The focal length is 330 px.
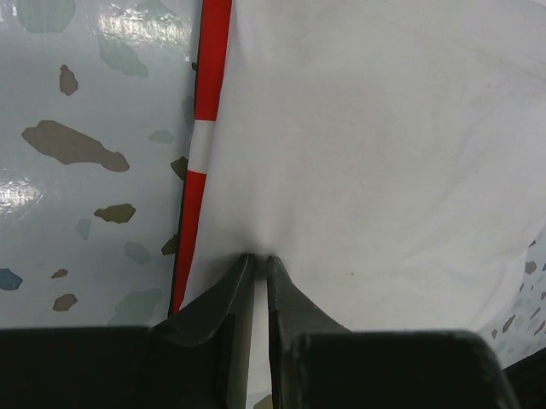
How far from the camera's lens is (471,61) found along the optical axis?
17.0cm

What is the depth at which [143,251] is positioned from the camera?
13.2cm

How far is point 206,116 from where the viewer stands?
124mm

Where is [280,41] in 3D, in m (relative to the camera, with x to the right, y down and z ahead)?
(0.001, -0.064, 0.127)

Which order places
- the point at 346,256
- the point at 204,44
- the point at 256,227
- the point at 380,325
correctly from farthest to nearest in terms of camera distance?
the point at 380,325, the point at 346,256, the point at 256,227, the point at 204,44

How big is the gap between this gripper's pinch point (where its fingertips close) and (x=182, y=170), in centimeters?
5.2

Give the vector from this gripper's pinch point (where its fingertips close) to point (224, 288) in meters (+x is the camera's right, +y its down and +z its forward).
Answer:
(-0.009, 0.001, -0.042)

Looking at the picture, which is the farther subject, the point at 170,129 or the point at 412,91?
the point at 412,91

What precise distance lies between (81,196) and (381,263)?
0.495ft

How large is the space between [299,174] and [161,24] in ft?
0.256

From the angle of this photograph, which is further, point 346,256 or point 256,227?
point 346,256

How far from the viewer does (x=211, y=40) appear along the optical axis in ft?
0.381

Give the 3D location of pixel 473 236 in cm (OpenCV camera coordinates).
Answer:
(12.5, 1.9, 21.3)

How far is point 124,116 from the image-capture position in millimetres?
114

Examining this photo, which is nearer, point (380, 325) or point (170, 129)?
point (170, 129)

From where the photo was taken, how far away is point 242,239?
5.70 inches

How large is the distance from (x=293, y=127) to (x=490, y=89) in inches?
4.77

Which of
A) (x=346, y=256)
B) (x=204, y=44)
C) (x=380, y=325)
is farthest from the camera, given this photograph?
(x=380, y=325)

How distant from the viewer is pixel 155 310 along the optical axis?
0.142 m

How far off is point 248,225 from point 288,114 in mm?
50

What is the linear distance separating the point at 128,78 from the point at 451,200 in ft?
0.584

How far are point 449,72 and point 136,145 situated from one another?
15.2cm

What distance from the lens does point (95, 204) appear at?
11.9cm

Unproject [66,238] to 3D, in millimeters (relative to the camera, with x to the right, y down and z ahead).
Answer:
(-76, 11, 118)

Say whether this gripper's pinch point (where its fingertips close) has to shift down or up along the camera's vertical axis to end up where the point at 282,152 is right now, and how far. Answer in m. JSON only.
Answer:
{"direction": "up", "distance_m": 0.048}

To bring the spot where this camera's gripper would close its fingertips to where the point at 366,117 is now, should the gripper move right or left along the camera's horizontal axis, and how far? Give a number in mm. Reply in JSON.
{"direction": "right", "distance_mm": 49}

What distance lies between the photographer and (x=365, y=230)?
6.92 inches
